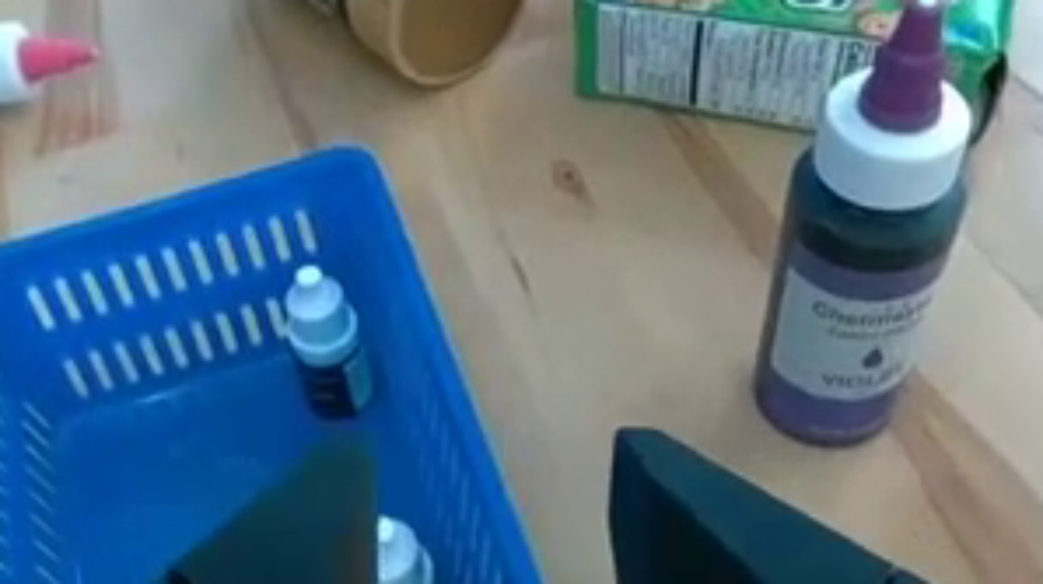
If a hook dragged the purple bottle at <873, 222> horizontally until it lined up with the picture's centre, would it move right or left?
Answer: left
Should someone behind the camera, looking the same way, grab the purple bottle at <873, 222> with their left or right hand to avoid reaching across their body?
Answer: right
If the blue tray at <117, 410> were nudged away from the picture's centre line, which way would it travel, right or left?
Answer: left
